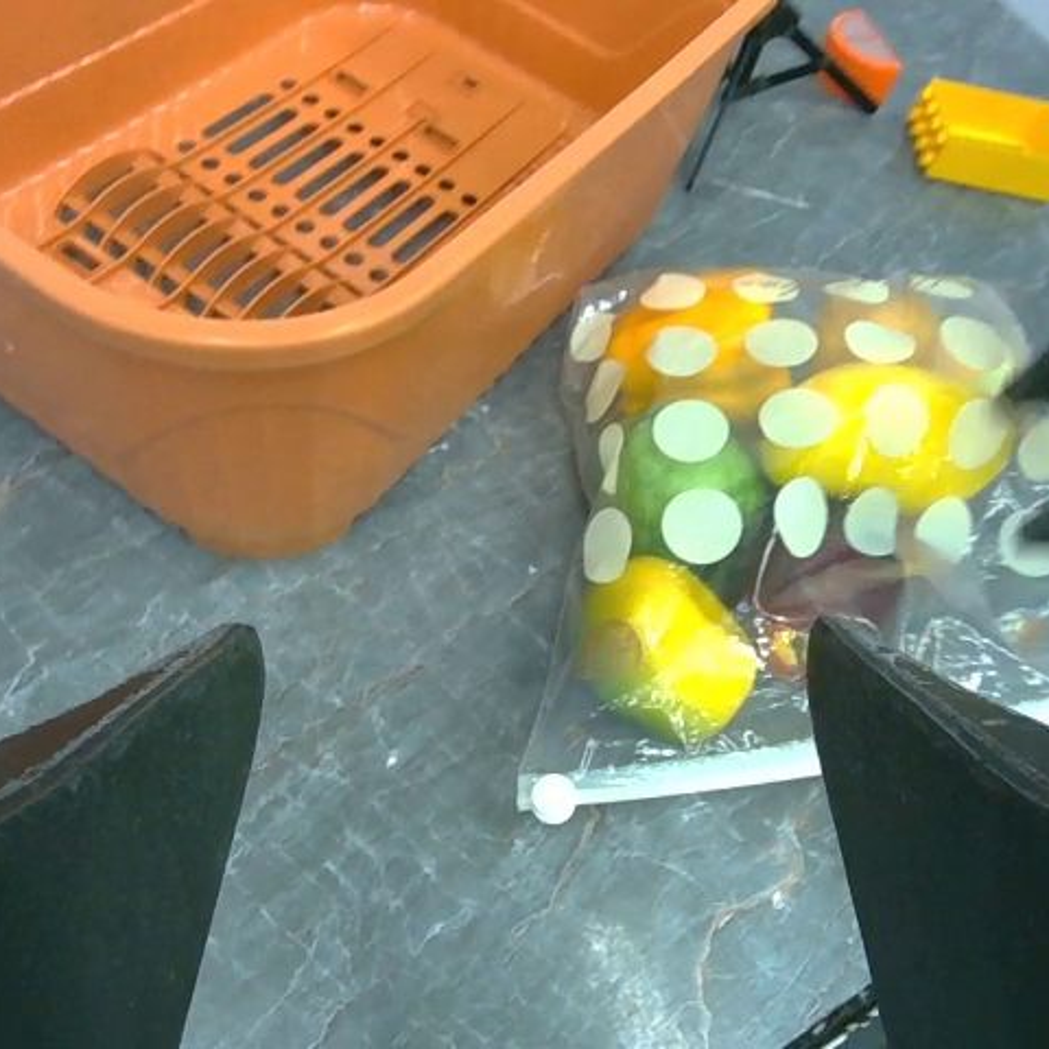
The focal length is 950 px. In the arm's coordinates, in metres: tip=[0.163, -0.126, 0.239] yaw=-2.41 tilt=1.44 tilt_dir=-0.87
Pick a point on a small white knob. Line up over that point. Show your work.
Small white knob: at (551, 796)
Where the gripper would land: (417, 907)
Offset right in the picture: about 0.043 m
Offset up in the picture: about 0.033 m
Picture right, in the arm's axes = (cos(yaw), sin(yaw)) = (cos(-2.41), sin(-2.41)) = (-0.744, -0.668)
Picture up, in the arm's axes = (-sin(yaw), cos(yaw)) = (0.668, -0.744)
Move = offset right * picture right + offset up * picture up = 0.043 * (-0.744, -0.668) + 0.033 * (0.668, -0.744) = (-0.010, -0.053) m
Goal = tip + move = (0.163, -0.126) + (-0.010, -0.053) = (0.153, -0.179) m
Length of the move = sqrt((-0.010)^2 + (-0.053)^2) = 0.054 m
Already lined up (within 0.02 m)? 0.054 >= 0.02, so no
